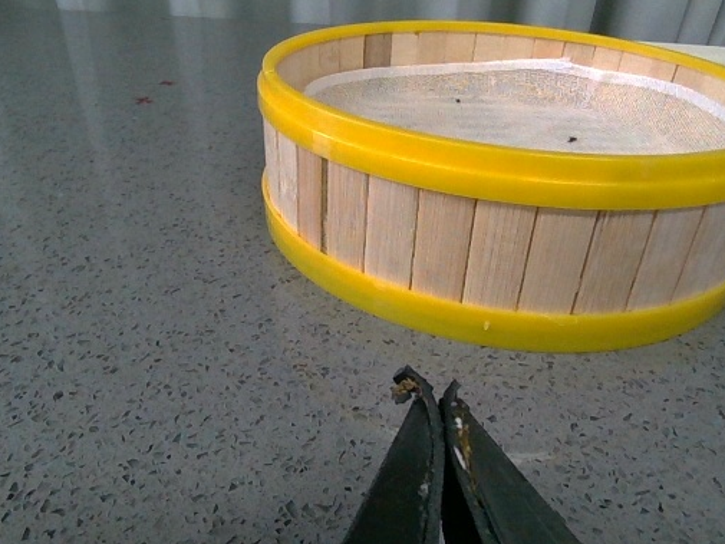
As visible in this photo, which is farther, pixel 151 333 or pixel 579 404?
pixel 151 333

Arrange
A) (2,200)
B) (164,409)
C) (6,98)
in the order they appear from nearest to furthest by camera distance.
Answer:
(164,409) < (2,200) < (6,98)

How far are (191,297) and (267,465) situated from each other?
0.279ft

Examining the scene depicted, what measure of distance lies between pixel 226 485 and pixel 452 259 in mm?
94

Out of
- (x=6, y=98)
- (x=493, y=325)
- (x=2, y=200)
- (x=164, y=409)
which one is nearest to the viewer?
(x=164, y=409)

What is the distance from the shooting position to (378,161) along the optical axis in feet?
0.578

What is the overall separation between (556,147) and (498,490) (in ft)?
0.783

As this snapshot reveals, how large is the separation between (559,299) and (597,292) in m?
0.012

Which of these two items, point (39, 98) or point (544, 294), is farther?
point (39, 98)

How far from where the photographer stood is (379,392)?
0.571 feet

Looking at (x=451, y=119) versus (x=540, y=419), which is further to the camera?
(x=451, y=119)

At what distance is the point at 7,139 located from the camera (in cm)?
34.2

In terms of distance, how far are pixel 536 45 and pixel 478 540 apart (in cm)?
33.3

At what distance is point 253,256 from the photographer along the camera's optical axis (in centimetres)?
23.9

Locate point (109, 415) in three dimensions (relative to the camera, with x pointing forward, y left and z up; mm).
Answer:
(162, 72, -41)

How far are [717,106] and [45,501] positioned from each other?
1.025ft

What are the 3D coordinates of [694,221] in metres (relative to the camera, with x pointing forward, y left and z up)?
(0.174, -0.102, 0.015)

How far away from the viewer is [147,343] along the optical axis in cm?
18.9

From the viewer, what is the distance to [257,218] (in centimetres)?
26.8

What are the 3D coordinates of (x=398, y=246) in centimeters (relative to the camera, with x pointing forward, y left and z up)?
(18.8, -1.2, 0.8)

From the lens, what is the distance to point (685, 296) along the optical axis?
0.633ft

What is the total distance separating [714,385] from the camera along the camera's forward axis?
181mm

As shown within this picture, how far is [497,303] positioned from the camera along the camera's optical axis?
18.5 cm
